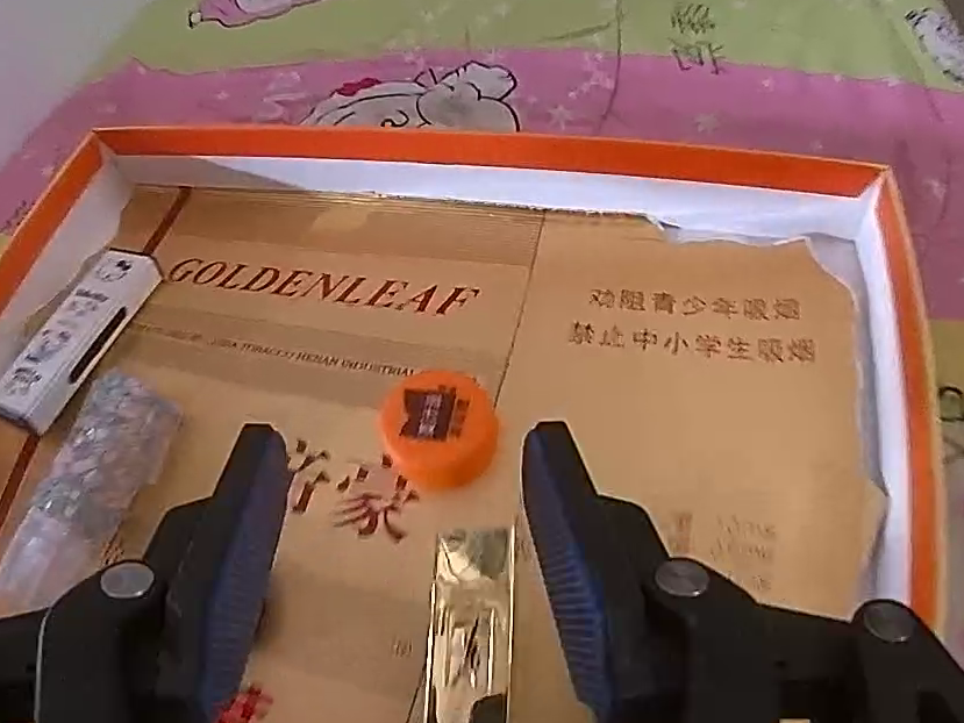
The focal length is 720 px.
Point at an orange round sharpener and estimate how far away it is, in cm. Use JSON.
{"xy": [433, 419], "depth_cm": 17.8}
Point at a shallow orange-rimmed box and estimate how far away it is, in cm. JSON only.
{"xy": [730, 193], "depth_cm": 20.8}
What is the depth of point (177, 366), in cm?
22.4
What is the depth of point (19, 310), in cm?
24.6
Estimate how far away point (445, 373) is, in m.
0.19
